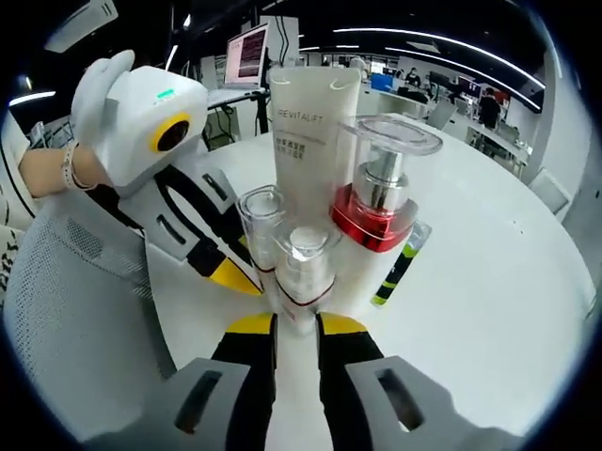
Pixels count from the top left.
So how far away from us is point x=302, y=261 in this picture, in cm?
8.1 cm
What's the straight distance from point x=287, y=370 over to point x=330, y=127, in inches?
7.0 in
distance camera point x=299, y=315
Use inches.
4.8 in
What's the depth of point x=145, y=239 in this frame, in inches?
9.9 in
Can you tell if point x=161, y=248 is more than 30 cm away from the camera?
nope
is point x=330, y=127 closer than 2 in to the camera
nope
